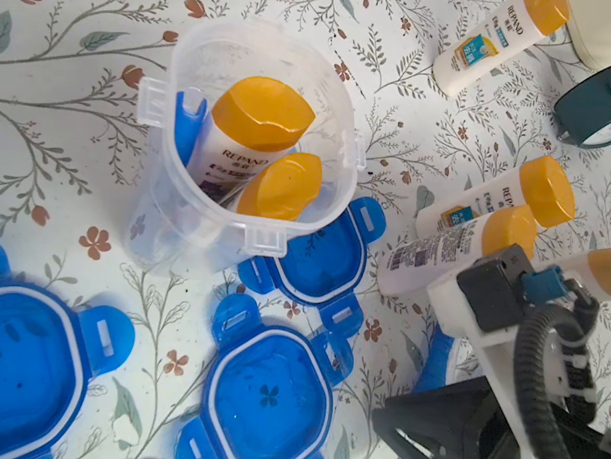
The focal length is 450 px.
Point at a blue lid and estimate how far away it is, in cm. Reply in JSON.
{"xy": [258, 431], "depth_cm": 26.4}
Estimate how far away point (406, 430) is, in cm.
28.1
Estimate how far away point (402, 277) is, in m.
0.322
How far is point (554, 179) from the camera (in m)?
0.285
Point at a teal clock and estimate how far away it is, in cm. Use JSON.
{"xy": [604, 109], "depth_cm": 48.1}
